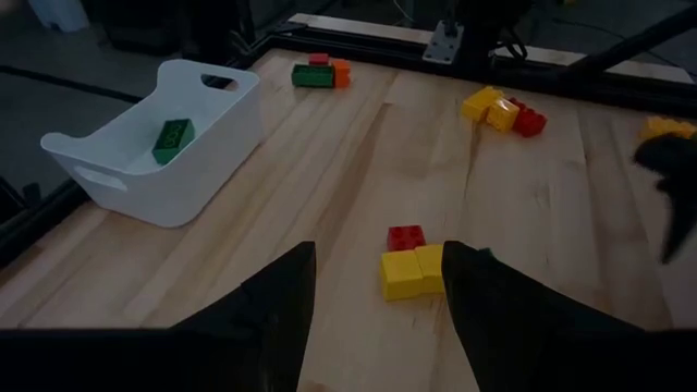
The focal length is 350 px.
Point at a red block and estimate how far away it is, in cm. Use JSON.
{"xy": [405, 235], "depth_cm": 33.1}
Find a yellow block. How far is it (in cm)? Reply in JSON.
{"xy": [475, 105], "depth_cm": 49.7}
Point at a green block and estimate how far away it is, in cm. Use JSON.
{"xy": [178, 132], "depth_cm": 43.0}
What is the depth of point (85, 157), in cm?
36.4
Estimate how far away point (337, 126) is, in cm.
48.8
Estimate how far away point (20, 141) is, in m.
1.853
